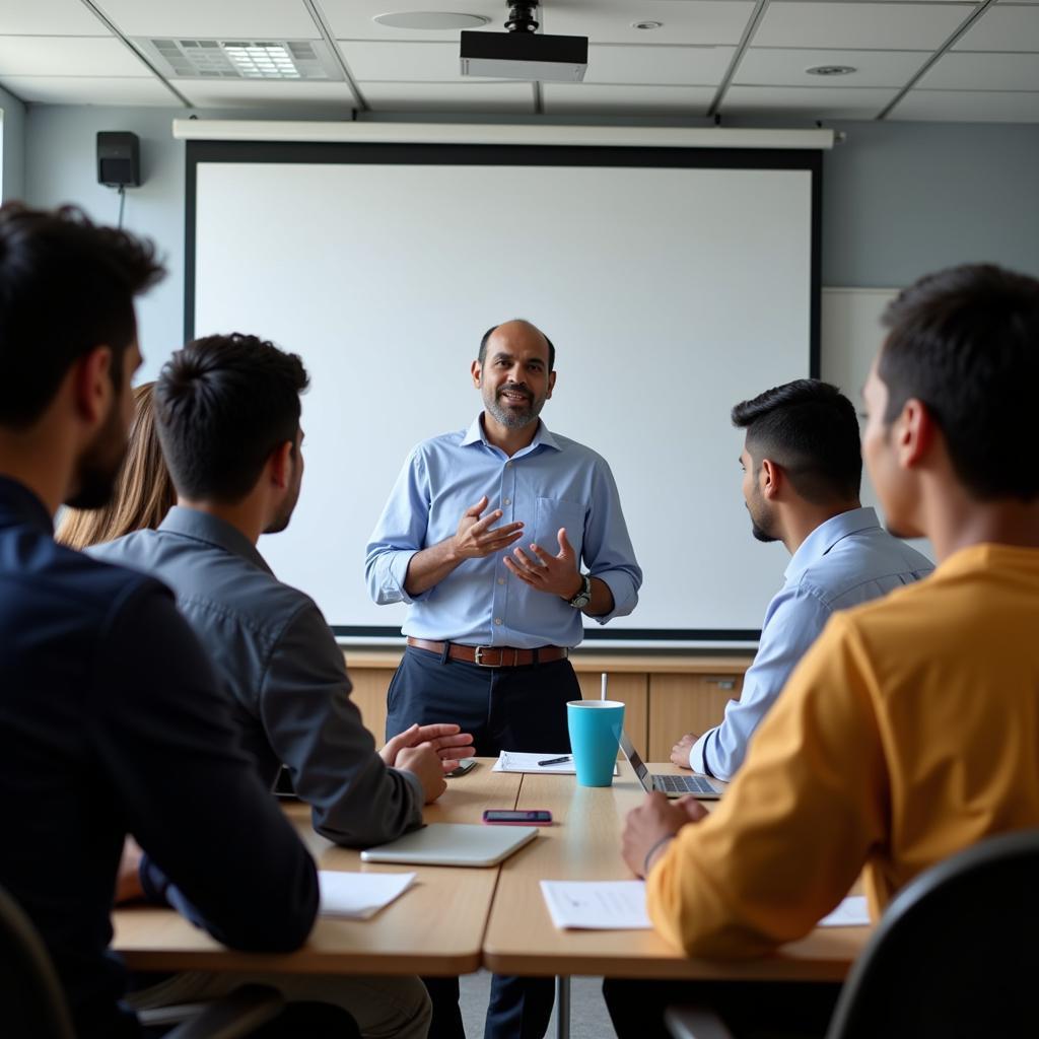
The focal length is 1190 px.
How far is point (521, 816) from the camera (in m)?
1.804
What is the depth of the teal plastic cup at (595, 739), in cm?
204.1
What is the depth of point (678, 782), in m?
2.059
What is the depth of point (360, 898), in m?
1.422
